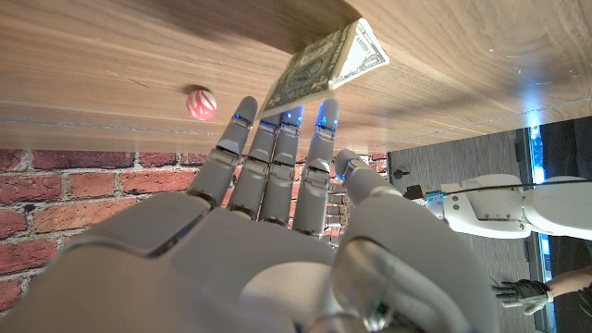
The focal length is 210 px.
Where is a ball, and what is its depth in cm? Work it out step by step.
Pixel: (200, 98)
Opposite edges: (187, 104), (215, 104)
Span in the image = 215 − 187 = 28 px
Physical span ≈ 3.1 cm
Distance = focal length × physical span ÷ span in the image = 210 × 3.1 ÷ 28 = 23.2 cm
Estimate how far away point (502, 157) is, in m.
1.559
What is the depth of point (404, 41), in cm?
17.9
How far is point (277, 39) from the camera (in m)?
0.168
